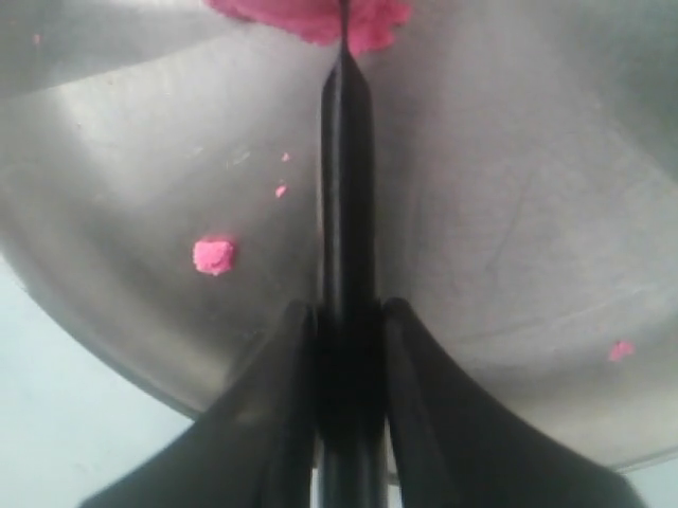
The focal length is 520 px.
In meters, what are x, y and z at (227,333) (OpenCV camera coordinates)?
(-0.027, 0.026, 0.129)

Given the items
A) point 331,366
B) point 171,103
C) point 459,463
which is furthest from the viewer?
point 171,103

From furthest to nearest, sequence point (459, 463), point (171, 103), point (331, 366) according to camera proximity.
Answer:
1. point (171, 103)
2. point (331, 366)
3. point (459, 463)

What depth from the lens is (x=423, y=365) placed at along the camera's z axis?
0.085 metres

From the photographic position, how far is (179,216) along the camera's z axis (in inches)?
4.89

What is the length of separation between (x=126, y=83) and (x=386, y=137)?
0.060m

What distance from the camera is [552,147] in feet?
0.389

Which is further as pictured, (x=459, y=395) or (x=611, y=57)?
(x=611, y=57)

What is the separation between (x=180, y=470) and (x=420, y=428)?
0.106ft

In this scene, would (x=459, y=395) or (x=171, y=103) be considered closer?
(x=459, y=395)

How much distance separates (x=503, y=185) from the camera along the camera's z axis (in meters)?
0.121

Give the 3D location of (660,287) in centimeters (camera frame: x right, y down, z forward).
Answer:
(7.6, 1.3, 12.4)

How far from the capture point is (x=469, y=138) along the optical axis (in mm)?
119

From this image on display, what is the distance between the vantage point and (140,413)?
142 mm

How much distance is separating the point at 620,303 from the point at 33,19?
149 mm

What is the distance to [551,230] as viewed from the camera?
0.122 metres

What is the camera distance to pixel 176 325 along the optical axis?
12.8cm

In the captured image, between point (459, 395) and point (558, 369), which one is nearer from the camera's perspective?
point (459, 395)

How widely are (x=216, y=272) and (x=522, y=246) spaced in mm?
73

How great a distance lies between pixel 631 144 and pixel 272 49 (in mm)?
82

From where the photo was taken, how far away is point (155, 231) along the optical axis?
12.5 centimetres

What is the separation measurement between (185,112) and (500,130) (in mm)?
71

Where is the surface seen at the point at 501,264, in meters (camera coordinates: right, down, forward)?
(0.039, 0.008, 0.125)
